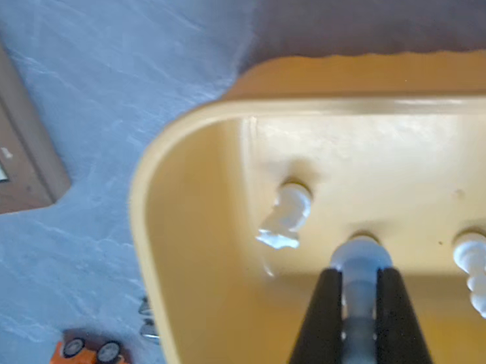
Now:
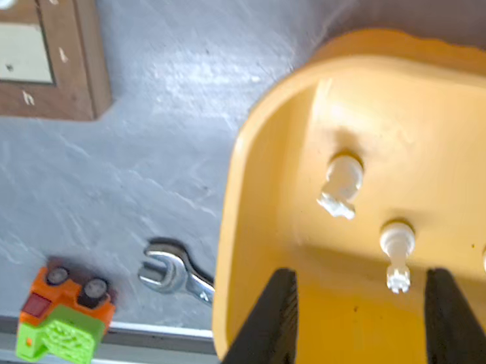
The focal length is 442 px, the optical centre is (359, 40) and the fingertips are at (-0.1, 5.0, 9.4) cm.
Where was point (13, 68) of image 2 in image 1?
out of view
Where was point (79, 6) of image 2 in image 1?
[8, 105]
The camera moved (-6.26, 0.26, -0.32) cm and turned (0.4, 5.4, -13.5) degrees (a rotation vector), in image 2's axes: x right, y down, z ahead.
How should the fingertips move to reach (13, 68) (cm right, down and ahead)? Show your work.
In image 1: out of view, so can't triangulate
Depth by eye ≈ 20.1 cm
Right of the camera = (x - centre x) * depth / focal length = (13 - 359) * 20.1 / 442 = -15.7 cm
Down from the camera = (y - centre y) * depth / focal length = (68 - 40) * 20.1 / 442 = 1.3 cm
Offset = (right, down, depth) - fingertips = (-15.7, 1.3, 20.1) - (-0.1, 5.0, 9.4) = (-15.6, -3.7, 10.7) cm
Between the fingers? no
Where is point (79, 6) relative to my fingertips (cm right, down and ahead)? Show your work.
In image 1: (8, 105)
Lens distortion: small
With the camera's turn undone = (8, 105) rotated by (-0.4, -5.4, 13.5) degrees = (-72, 18)
Disparity in x = -72 - 79 = -151 px
Pixels from centre = -72 - 359 = -431 px
Depth = (focal length * move right - pixels from centre * move ahead) / disparity = (442 * (-6.26) - (-431) * (-0.32)) / (-151) = (-2766.92 - 137.92) / (-151) = -2904.84 / (-151) = 19.2 cm
Right of the camera = (x - centre x) * depth / focal length = (79 - 359) * 19.2 / 442 = -12.2 cm
Down from the camera = (y - centre y) * depth / focal length = (6 - 40) * 19.2 / 442 = -1.5 cm
Offset = (right, down, depth) - fingertips = (-12.2, -1.5, 19.2) - (-0.1, 5.0, 9.4) = (-12.1, -6.5, 9.8) cm
Between the fingers? no
